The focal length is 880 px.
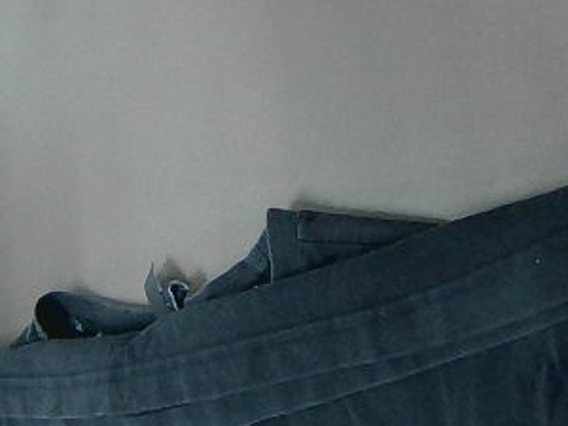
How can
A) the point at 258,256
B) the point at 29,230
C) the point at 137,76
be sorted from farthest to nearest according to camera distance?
1. the point at 29,230
2. the point at 137,76
3. the point at 258,256

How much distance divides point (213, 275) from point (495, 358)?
0.16 meters

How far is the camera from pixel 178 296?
1.451 feet

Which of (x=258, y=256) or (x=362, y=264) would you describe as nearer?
(x=362, y=264)

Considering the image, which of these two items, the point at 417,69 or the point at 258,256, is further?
the point at 258,256

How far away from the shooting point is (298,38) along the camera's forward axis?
0.39m

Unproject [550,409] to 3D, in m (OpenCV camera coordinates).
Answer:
(0.088, 0.066, 0.289)

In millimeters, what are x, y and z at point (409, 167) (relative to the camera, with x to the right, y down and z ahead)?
(50, -18, 344)

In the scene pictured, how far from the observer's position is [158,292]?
17.80 inches

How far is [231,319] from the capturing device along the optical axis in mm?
398

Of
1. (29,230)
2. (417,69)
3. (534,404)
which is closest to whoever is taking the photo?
(534,404)

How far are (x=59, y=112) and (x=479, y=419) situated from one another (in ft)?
1.07

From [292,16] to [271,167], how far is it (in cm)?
7.0

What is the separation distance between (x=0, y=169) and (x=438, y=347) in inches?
13.96

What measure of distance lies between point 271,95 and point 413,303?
12.8 centimetres

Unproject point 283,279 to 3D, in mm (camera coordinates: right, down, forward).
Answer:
(0, 28, 383)

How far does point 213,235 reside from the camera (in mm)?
429

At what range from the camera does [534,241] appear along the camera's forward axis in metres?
0.30

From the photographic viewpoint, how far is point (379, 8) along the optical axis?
1.180 feet

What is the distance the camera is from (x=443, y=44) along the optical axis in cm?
33.6

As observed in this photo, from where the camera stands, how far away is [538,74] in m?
0.31

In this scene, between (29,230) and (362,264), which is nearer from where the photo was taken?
(362,264)

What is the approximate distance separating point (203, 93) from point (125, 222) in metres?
0.09
